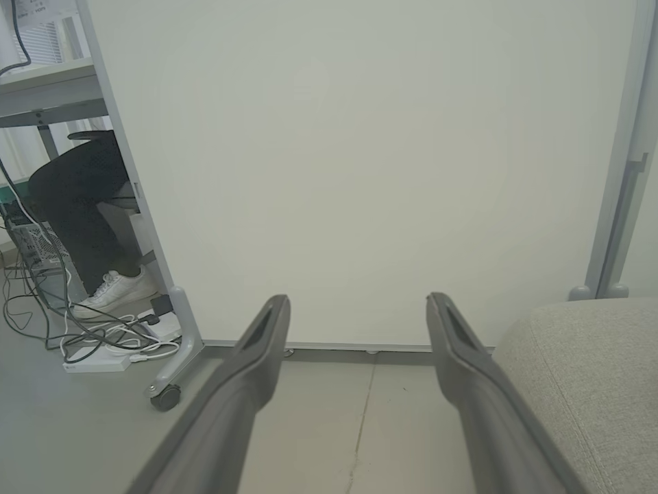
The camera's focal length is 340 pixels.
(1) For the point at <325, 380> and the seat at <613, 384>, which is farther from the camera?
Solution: point at <325, 380>
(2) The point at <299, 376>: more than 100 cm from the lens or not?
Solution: No
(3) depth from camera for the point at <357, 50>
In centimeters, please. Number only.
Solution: 56.4
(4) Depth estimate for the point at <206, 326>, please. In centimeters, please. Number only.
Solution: 89.2
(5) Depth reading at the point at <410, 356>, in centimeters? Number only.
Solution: 83.8
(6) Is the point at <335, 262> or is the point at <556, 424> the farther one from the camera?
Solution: point at <335, 262>
